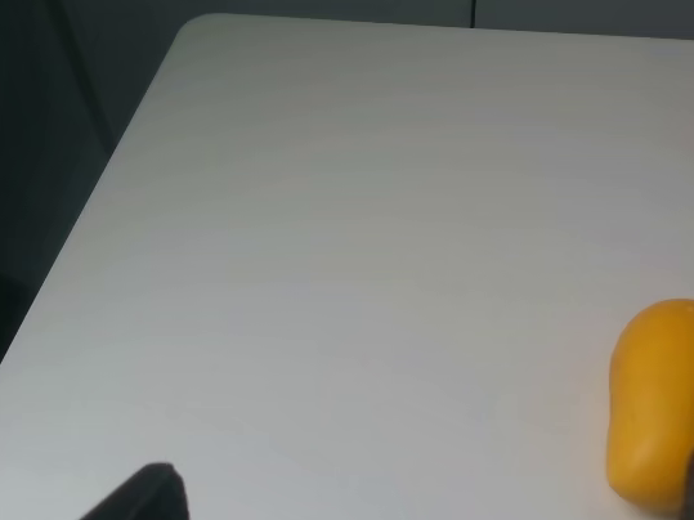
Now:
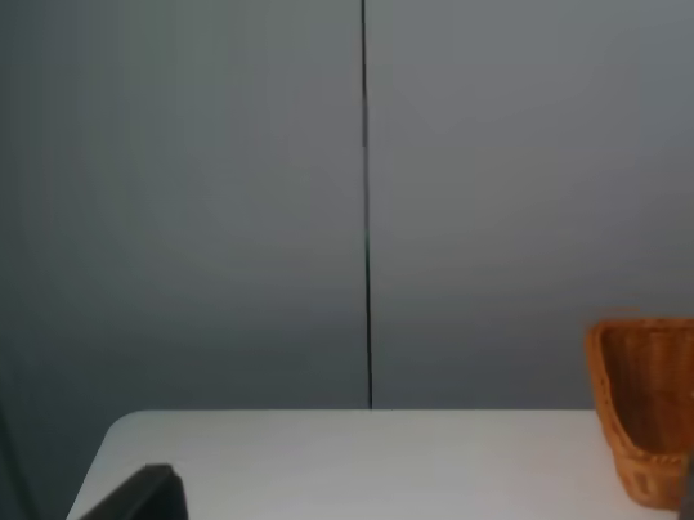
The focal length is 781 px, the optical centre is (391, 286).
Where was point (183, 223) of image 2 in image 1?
out of view
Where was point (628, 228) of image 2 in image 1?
out of view
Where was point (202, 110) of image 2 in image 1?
out of view
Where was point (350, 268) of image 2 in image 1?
out of view
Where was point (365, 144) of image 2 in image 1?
out of view
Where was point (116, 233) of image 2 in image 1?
out of view
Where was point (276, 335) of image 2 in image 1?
out of view
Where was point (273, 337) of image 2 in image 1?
out of view
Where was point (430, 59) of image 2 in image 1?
out of view
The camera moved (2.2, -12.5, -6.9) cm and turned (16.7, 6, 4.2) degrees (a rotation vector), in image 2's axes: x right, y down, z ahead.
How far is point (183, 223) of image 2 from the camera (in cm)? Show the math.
Same point in image 1: out of view, so can't triangulate
Depth by eye ≈ 75.6 cm
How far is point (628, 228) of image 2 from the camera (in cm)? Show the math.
Same point in image 1: out of view, so can't triangulate
Depth by eye ≈ 79.8 cm
